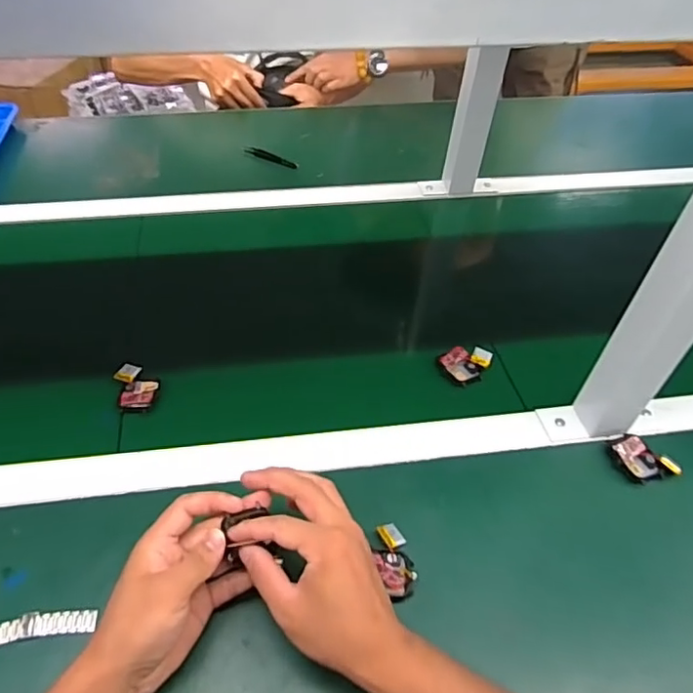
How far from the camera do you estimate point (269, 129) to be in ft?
3.613

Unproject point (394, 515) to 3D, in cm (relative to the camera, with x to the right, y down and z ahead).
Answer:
(3.8, 14.3, 49.9)

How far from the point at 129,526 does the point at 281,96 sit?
86.6 centimetres

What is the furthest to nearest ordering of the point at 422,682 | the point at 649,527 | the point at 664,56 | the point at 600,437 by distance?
the point at 664,56, the point at 600,437, the point at 649,527, the point at 422,682

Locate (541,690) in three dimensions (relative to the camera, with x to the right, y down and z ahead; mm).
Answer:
(134, 240, 427)

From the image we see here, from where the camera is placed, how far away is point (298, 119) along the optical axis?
110.2cm

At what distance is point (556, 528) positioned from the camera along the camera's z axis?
50.6 cm

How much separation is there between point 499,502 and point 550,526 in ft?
0.145

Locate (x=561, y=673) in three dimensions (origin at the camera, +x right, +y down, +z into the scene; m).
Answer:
(0.153, 0.234, 0.438)

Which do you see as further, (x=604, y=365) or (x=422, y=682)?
(x=604, y=365)

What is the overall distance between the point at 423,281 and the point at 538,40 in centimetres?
65.6

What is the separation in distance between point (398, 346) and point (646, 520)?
2.272 feet

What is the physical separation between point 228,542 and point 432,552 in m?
0.169

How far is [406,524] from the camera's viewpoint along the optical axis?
0.494 m

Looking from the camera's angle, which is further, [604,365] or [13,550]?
[604,365]

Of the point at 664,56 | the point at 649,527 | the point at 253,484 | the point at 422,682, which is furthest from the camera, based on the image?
the point at 664,56

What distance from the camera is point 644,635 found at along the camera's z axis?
461mm

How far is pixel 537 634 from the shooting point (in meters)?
0.452

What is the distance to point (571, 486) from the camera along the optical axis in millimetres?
532

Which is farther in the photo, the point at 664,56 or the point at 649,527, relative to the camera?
the point at 664,56

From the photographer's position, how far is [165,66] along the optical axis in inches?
40.42

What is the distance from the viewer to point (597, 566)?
48.9 centimetres

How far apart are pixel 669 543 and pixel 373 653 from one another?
29.4 centimetres
